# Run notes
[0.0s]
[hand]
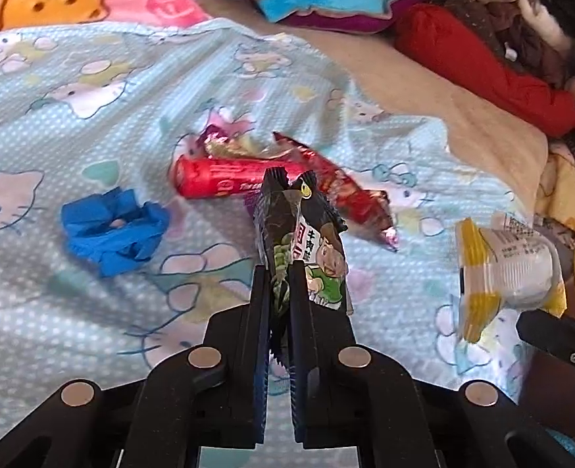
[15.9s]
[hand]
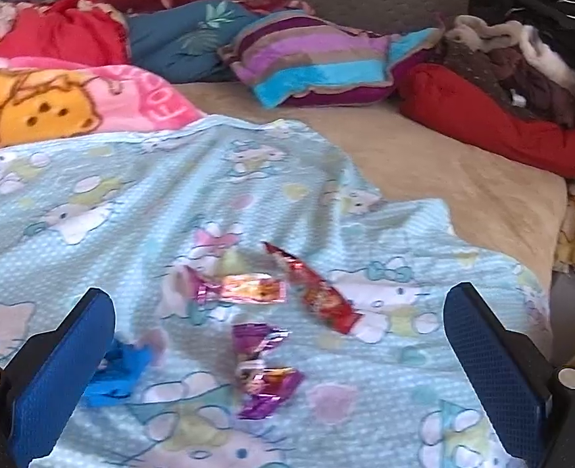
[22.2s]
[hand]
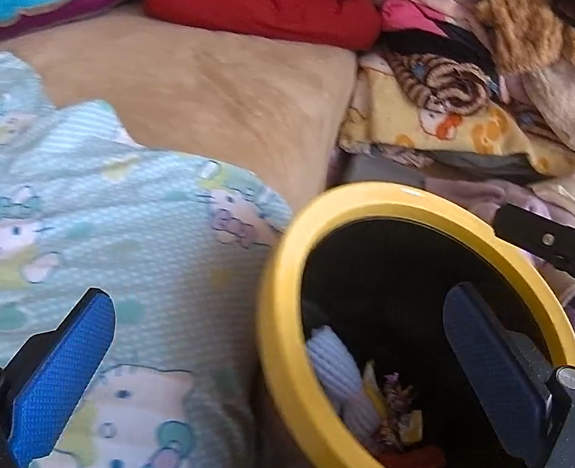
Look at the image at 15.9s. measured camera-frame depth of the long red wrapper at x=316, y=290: 32.6 cm
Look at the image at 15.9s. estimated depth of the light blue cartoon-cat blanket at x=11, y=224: 32.2 cm
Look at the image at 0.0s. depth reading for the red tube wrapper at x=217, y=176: 27.3 cm
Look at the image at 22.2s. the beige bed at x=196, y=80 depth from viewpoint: 51.8 cm
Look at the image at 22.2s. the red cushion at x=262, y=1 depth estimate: 69.9 cm
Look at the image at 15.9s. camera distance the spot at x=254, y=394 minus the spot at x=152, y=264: -8.8 cm
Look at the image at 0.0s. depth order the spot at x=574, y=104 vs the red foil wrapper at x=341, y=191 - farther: the spot at x=574, y=104
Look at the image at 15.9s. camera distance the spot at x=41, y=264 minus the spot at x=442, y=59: -56.5 cm
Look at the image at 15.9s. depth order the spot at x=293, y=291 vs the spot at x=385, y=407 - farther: the spot at x=293, y=291
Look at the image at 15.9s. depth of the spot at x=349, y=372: 28.3 cm
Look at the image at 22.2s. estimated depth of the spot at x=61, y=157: 30.8 cm
